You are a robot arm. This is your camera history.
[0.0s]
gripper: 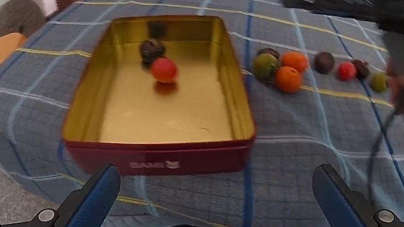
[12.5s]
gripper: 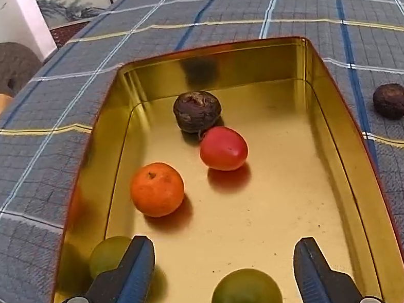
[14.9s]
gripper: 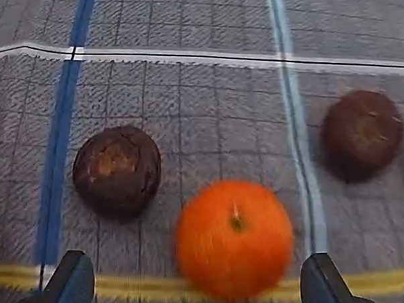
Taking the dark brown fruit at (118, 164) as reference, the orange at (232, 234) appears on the right side in the photo.
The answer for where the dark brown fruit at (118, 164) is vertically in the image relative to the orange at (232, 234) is up.
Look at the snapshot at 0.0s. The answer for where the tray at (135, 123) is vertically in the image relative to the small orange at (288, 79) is down.
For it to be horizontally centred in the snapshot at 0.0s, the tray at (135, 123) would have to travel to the right.
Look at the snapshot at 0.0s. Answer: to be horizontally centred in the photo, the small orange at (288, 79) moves left.
